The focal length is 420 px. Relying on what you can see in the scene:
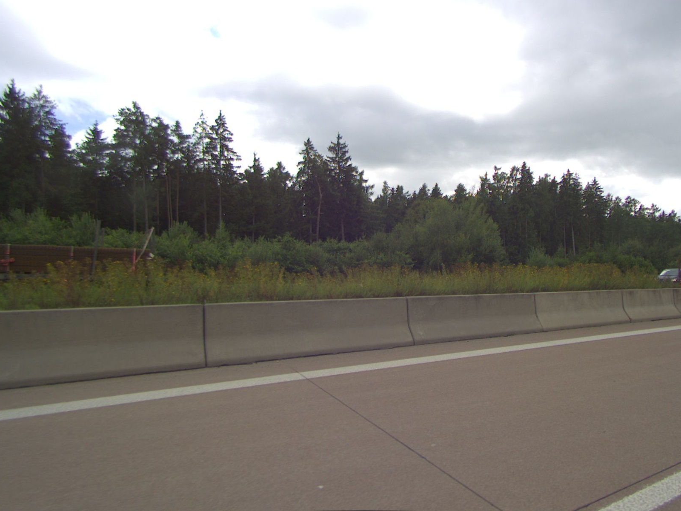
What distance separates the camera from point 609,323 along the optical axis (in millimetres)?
9665

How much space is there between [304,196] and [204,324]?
238 ft

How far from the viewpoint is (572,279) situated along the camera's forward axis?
32.7 ft

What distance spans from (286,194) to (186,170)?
17.7m

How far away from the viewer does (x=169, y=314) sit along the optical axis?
229 inches

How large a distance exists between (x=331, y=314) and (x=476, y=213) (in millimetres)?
52530

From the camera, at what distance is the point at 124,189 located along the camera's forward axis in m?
72.1

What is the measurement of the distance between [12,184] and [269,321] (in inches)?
2715

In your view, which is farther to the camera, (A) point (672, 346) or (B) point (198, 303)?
(A) point (672, 346)

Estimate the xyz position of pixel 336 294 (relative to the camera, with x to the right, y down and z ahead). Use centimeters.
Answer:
(-5, 66, 725)

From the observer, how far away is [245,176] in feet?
253

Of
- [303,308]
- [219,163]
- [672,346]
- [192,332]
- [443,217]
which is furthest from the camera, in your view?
[219,163]

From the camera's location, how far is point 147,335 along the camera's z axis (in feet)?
18.6

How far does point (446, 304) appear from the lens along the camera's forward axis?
8.01 meters

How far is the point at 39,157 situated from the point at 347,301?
84828mm

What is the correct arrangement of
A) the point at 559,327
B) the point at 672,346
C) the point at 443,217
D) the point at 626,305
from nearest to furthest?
the point at 672,346 → the point at 559,327 → the point at 626,305 → the point at 443,217

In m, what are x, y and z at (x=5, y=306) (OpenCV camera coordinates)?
(-4.33, 0.64, 5.71)

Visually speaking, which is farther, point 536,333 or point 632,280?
point 632,280

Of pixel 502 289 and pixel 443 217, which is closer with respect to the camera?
pixel 502 289

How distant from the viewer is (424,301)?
782cm

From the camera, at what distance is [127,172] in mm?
66281

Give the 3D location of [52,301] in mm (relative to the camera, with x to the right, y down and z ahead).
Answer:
(-3916, 602, 5974)

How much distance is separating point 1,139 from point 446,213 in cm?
6323
